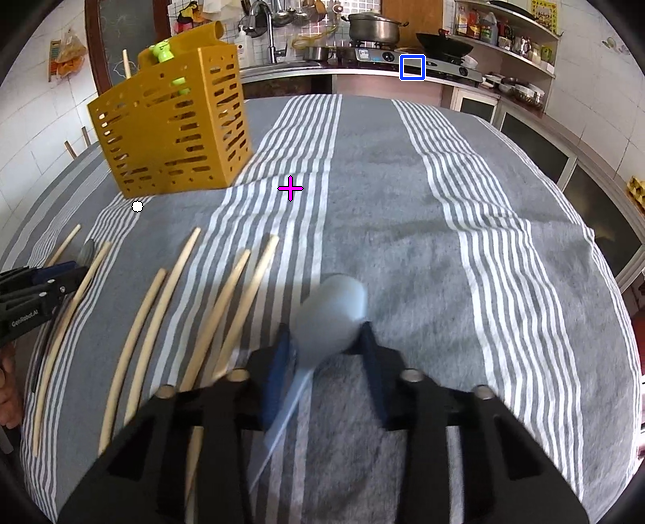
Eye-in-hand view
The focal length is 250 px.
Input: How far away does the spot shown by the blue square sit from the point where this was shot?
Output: Looks like 788 mm.
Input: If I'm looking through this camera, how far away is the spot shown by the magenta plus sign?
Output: The depth is 196 mm.
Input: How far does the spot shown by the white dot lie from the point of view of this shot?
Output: Its depth is about 195 mm.
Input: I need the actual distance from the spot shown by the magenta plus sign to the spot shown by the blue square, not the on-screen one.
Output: Around 1096 mm.
